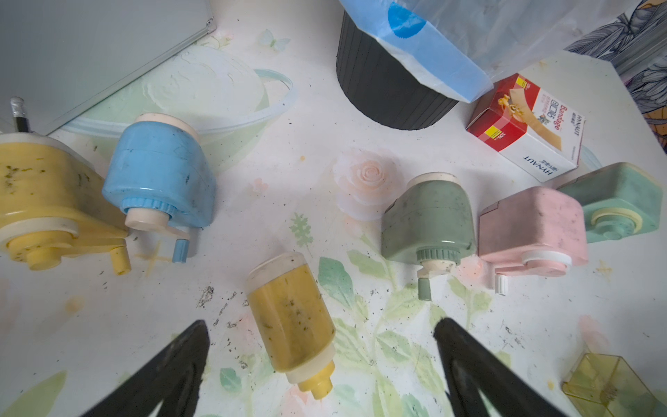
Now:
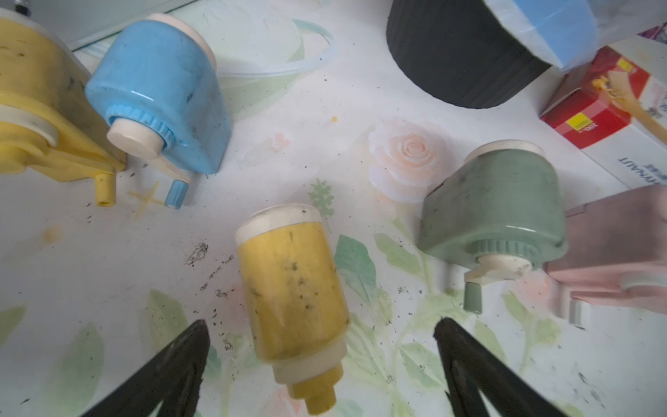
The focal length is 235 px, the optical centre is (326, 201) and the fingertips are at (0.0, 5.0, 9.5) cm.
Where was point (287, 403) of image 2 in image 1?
[297, 397]
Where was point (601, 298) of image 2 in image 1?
[512, 271]
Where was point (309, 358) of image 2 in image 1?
[309, 362]
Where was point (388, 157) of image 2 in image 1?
[350, 184]
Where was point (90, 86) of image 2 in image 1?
[109, 189]
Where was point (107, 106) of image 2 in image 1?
[122, 200]
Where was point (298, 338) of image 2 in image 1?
[301, 351]
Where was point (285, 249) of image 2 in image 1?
[283, 292]
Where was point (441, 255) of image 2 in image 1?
[399, 259]
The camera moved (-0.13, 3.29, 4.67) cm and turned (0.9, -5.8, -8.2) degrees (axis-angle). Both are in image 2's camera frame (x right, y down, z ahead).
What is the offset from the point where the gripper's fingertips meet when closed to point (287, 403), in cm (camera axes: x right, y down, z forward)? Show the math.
Match in image 1: (297, 397)
Lens distortion: small
Without the rotation = (297, 397) rotated by (-0.9, 5.8, 8.2) degrees = (293, 396)
Shift in y = 396 - 403 = -7 px, too small to triangulate
Depth ≈ 15.5 cm
Right of the camera ≈ -2.6 cm
Down from the camera ≈ 12.5 cm
From the fingertips = (right, down, depth) - fingertips = (-2.6, 12.5, 15.5) - (0.0, 5.0, 9.5) = (-2.6, 7.5, 6.0) cm
Between the fingers? no
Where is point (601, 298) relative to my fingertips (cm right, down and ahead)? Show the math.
Match in image 1: (512, 271)
Lens distortion: small
Without the rotation = (512, 271) rotated by (-0.9, 5.8, 8.2) degrees = (542, 312)
Shift in x = 542 - 601 = -59 px
Pixels from centre = 542 - 326 = 216 px
Depth = (focal length * move right - pixels from centre * move ahead) / shift = (235 * (-0.13) - 216 * 4.67) / (-59) = (-30.55 - 1008.72) / (-59) = -1039.27 / (-59) = 17.6 cm
Right of the camera ≈ 20.7 cm
Down from the camera ≈ 6.8 cm
From the fingertips = (right, down, depth) - fingertips = (20.7, 6.8, 17.6) - (0.0, 5.0, 9.5) = (20.7, 1.8, 8.1) cm
Between the fingers? no
